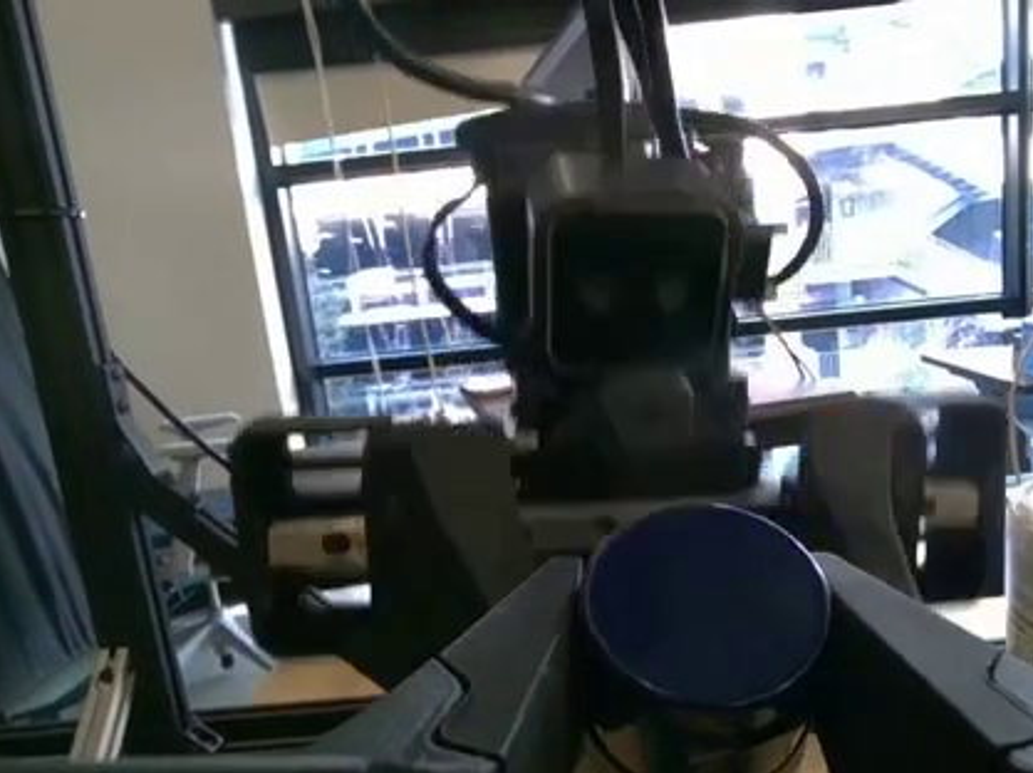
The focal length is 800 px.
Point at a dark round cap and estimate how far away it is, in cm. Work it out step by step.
Pixel: (704, 593)
Edges: (583, 608), (828, 608)
Span in the image = 828 − 583 = 245 px
Actual span ≈ 2.7 cm
Distance = focal length × actual span ÷ span in the image = 800 × 2.7 ÷ 245 = 8.8 cm
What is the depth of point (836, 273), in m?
3.31
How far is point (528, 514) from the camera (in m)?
0.18
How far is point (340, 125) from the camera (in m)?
3.14
